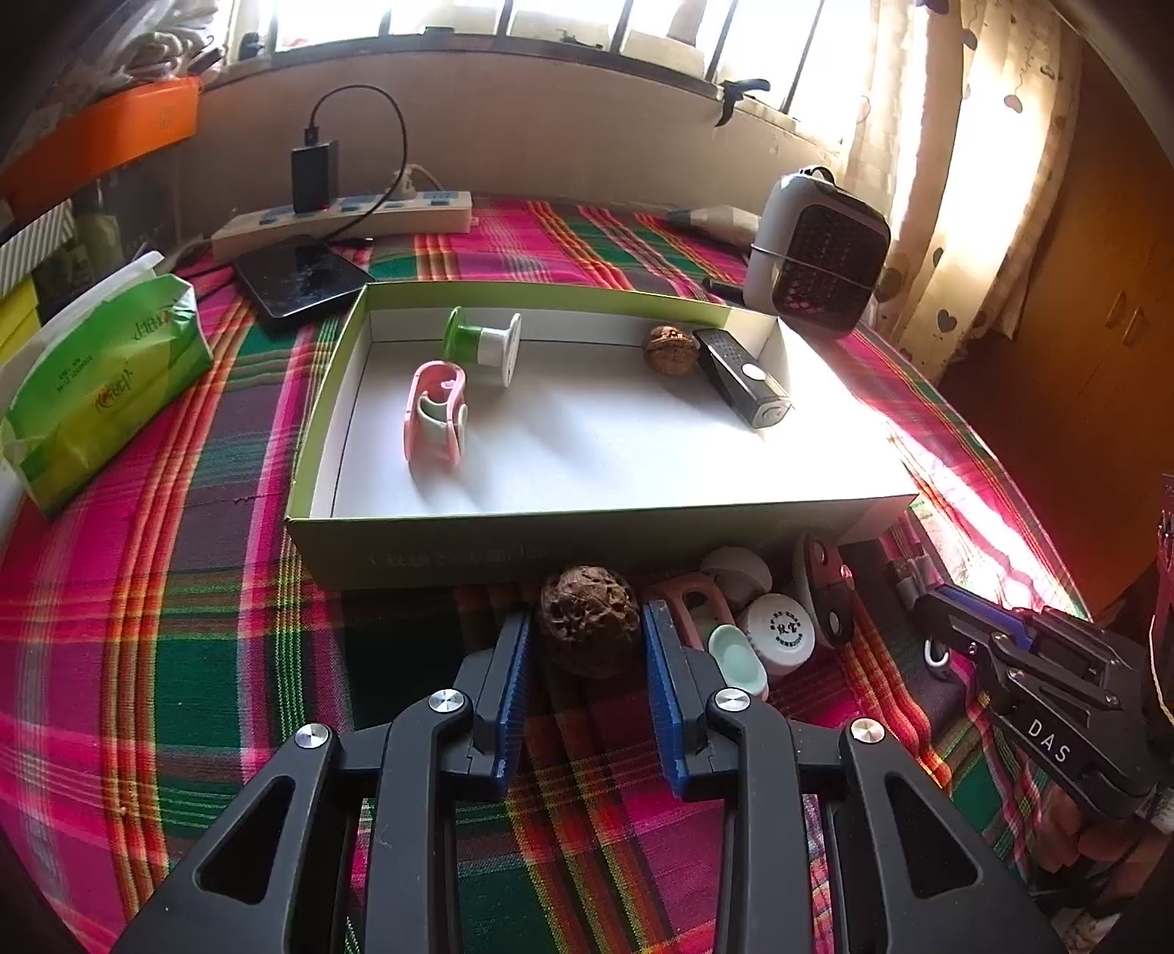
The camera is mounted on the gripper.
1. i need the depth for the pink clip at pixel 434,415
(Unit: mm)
168 mm.
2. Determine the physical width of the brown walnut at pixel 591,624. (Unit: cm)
2.5 cm.
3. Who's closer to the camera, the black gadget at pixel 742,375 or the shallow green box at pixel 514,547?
The shallow green box.
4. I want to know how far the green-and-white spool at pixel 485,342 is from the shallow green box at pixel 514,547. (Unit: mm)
103 mm.
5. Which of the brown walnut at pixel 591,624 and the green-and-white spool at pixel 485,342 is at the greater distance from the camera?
The green-and-white spool.
